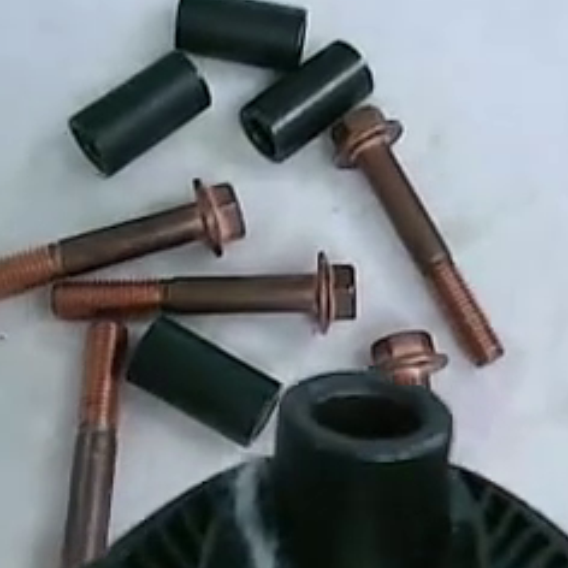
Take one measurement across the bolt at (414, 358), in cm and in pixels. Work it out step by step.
Actual span ≈ 1.9 cm
Edge pixels: (371, 358), (446, 358)
Span in pixels = 446 − 371 = 75 px
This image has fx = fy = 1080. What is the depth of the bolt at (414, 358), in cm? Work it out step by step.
Depth = focal length × actual span / span in pixels = 1080 × 1.9 / 75 = 27.4 cm
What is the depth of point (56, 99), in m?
0.294
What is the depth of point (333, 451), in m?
0.116
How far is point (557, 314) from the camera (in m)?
0.294
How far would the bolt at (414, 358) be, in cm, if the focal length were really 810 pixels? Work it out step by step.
Depth = focal length × actual span / span in pixels = 810 × 1.9 / 75 = 20.5 cm
